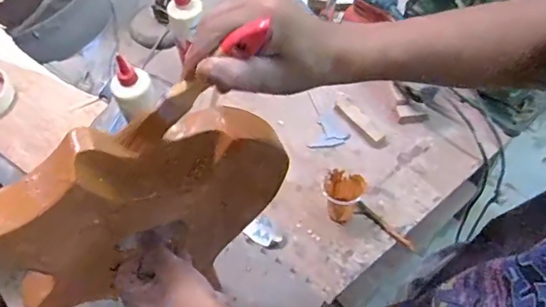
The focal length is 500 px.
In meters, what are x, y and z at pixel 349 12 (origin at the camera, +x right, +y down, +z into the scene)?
(0.151, -0.278, 0.988)

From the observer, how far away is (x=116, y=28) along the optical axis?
86.3cm

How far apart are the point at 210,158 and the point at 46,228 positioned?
15.4 cm

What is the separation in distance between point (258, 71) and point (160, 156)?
0.14 m

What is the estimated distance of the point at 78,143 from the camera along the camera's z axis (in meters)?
0.41

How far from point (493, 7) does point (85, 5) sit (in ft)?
2.18

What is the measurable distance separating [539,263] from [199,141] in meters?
0.29

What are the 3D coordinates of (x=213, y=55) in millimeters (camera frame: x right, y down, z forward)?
(-42, -69, 356)

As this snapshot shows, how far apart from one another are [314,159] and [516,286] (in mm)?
568

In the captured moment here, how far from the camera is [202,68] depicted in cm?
35.6

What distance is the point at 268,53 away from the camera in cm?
35.8

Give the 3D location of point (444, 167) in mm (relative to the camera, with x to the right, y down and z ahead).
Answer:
(313, 26, 913)

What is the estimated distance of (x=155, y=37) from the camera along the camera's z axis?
0.89 meters

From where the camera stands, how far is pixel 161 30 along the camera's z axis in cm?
90.0

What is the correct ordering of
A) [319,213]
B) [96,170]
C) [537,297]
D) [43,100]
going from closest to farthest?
[537,297] < [96,170] < [43,100] < [319,213]

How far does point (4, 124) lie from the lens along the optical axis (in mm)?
647

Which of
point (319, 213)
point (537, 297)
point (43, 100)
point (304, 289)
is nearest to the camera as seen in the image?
point (537, 297)

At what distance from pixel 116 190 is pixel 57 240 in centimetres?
7.7

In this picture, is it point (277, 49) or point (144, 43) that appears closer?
point (277, 49)

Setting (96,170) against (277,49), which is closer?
(277,49)

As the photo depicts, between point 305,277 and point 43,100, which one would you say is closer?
point 43,100

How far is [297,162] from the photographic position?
3.003ft

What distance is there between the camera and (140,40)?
885 mm
